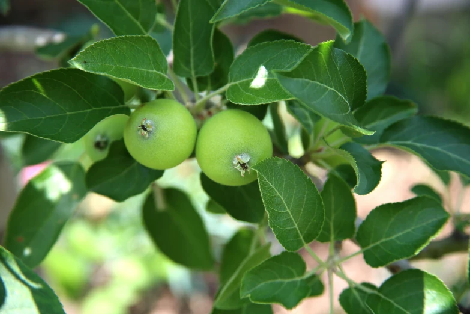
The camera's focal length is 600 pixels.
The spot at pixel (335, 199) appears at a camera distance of 0.338 meters.
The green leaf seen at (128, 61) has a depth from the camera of 0.285 meters.
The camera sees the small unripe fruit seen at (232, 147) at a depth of 0.296 meters.
